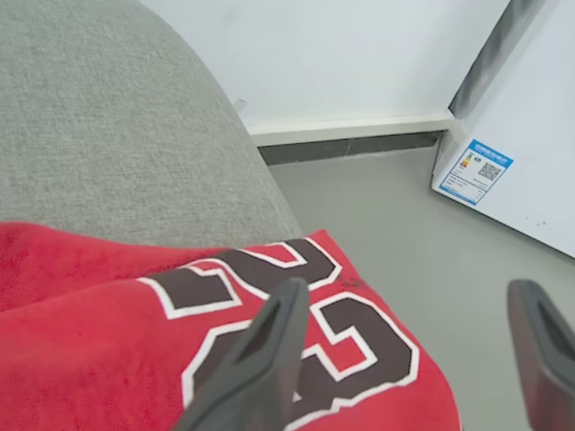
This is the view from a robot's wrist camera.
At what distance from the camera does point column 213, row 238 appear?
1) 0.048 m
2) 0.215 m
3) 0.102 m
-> 2
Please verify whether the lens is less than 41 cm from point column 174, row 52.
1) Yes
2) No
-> 1
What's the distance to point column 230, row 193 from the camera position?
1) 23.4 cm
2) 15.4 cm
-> 1
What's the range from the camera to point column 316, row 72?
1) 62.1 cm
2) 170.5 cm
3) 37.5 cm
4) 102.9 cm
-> 1
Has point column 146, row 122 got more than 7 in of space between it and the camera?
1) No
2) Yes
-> 2
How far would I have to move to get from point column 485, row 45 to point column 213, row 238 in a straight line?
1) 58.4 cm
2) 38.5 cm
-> 1
